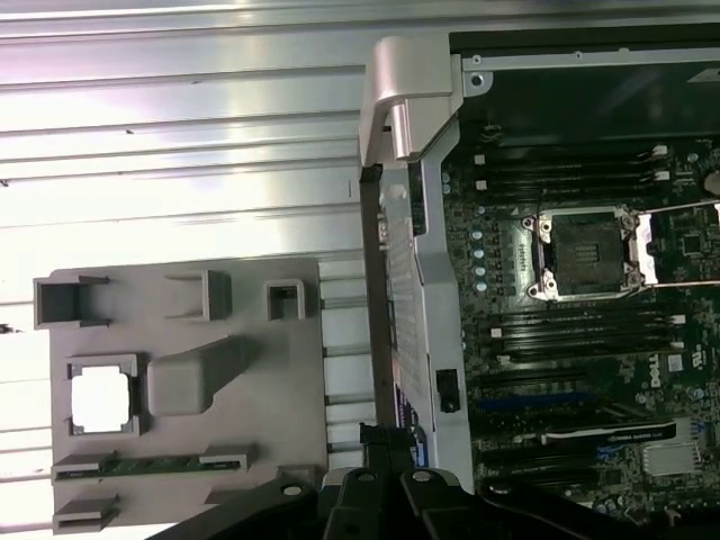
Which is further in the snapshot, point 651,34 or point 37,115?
point 37,115

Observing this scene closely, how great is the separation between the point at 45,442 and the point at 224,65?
1.132 feet

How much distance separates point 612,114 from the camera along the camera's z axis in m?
0.31

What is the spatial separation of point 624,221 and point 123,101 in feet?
1.41

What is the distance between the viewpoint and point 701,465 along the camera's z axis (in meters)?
0.36

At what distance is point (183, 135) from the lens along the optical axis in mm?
372

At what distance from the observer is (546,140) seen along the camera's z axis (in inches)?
14.08

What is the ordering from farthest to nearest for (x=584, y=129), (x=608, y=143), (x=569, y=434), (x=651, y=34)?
(x=608, y=143) → (x=584, y=129) → (x=569, y=434) → (x=651, y=34)

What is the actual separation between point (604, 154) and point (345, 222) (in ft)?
0.72

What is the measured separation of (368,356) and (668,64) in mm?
272

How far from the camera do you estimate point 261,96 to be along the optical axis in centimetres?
37.6

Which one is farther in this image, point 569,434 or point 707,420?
point 707,420

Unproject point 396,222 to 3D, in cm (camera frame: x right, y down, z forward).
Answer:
(2.3, -3.3, 27.5)

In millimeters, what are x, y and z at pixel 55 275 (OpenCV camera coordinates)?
(-246, 0, 357)

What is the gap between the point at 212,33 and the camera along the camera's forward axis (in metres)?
0.38

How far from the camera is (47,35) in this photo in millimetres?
370

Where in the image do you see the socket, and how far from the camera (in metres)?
[587, 253], 0.361 metres

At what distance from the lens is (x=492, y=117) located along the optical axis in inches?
11.65

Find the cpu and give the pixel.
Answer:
(99, 396)
